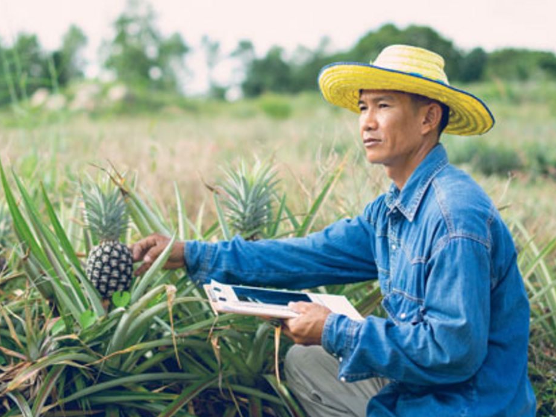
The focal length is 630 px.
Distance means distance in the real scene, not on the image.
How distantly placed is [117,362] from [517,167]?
10710 millimetres

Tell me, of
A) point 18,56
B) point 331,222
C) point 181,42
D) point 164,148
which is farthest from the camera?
point 181,42

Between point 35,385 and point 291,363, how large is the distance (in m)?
1.10

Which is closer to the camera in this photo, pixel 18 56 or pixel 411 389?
pixel 411 389

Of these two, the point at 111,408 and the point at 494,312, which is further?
the point at 111,408

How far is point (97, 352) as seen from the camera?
2.80 meters

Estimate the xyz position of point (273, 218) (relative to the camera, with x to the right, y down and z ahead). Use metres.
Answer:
(-0.03, 0.06, 3.75)

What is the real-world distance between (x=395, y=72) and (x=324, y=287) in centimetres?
139

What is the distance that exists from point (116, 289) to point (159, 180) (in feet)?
11.3

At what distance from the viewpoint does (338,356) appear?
226 centimetres

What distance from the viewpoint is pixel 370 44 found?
51842 mm

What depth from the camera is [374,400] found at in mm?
2439

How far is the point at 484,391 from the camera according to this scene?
2.24 meters

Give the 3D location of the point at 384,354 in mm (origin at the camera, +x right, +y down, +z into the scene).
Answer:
(353, 487, 2142)

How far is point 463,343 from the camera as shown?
2054 mm

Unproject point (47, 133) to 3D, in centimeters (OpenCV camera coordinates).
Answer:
(-300, -98, 807)

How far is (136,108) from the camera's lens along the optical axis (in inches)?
1062

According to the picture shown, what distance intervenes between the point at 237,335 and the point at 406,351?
1.05 metres

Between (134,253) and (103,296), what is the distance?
246 mm

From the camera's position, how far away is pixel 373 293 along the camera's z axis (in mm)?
3132

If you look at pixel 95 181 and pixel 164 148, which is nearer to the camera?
pixel 95 181

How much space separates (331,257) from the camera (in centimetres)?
297

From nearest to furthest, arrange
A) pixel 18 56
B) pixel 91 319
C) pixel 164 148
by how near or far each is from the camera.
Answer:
1. pixel 91 319
2. pixel 18 56
3. pixel 164 148
